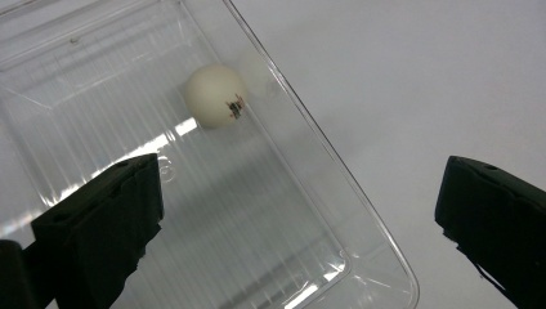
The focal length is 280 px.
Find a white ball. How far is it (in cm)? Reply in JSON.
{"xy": [215, 92], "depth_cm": 19.2}
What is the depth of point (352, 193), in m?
0.205
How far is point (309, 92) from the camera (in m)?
0.217
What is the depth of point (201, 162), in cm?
19.8
